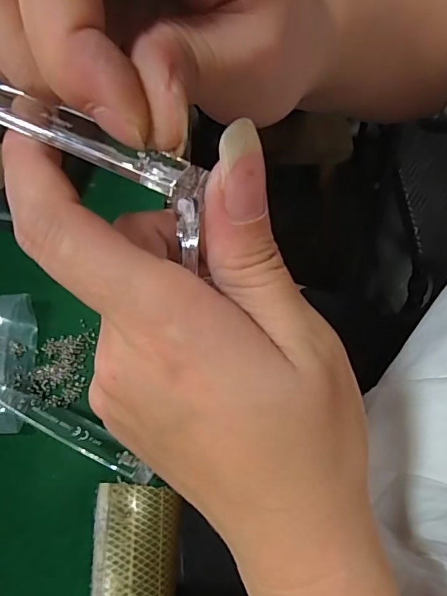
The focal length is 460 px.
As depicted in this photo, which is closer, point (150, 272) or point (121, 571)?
point (150, 272)

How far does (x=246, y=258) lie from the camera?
11.9cm

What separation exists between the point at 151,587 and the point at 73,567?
3.9cm

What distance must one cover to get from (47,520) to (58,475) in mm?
22

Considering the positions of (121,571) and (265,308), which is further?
(121,571)

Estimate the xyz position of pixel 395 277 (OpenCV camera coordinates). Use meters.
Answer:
(0.434, -0.029, 1.185)

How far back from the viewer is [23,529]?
0.207 m

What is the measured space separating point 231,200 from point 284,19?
61 mm

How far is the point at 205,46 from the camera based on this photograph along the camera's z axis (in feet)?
0.429

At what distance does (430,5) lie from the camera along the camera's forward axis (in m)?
0.263

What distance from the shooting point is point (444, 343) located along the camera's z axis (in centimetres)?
20.0

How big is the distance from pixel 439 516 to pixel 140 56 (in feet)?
0.587

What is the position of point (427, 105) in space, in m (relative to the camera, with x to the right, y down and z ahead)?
(0.130, -0.115, 0.321)

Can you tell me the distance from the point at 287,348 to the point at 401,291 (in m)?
1.138

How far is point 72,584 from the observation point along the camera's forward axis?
0.193 metres

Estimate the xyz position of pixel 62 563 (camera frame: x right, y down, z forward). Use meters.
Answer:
(-0.077, 0.129, 0.198)

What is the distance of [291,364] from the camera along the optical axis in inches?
4.44

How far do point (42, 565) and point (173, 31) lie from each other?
0.218 m

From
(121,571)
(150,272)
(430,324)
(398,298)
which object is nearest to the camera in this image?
(150,272)

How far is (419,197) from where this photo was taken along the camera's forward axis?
0.823 metres

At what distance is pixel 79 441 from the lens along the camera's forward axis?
20.8cm

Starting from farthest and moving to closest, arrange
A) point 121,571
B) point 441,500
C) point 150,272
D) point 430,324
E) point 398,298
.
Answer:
point 398,298, point 430,324, point 121,571, point 441,500, point 150,272

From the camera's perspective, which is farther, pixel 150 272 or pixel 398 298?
pixel 398 298
